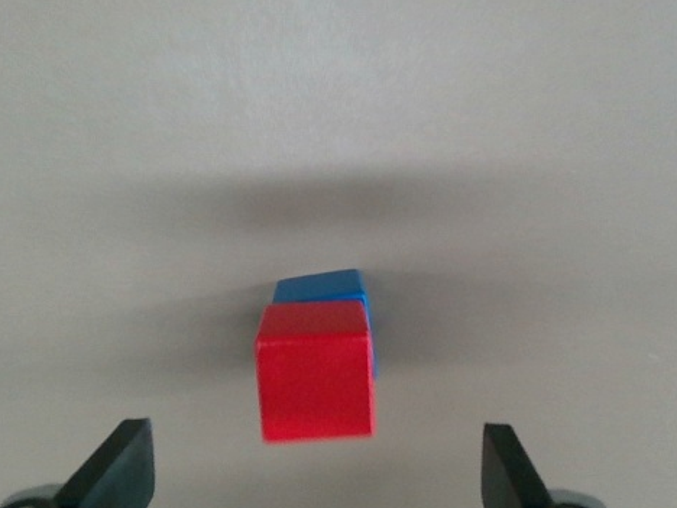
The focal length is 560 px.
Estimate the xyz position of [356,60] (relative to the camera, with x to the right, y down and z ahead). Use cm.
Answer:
(1.0, -10.8, 30.7)

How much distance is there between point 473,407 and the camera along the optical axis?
14.03 inches

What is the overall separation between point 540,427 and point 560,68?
224 millimetres

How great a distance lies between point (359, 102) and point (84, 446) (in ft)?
0.877

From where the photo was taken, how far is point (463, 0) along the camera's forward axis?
302 millimetres

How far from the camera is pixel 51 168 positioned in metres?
0.315

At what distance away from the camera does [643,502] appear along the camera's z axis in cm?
37.6

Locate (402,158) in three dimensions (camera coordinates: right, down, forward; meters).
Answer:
(0.037, -0.055, 0.320)

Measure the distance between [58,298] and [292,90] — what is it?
0.182 m

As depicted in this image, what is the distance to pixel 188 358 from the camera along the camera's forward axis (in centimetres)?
34.3

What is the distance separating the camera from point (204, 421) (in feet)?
1.155

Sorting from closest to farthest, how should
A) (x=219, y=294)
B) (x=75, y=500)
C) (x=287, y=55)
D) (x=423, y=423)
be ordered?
(x=75, y=500), (x=287, y=55), (x=219, y=294), (x=423, y=423)

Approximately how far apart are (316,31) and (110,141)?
129 millimetres

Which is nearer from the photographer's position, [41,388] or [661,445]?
[41,388]

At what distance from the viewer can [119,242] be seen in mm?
326

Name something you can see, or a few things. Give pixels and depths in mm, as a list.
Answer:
- red block (316,369): 243 mm
- blue block (321,285): 310 mm

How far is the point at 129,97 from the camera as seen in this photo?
308 millimetres

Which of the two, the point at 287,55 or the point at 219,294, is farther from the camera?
the point at 219,294
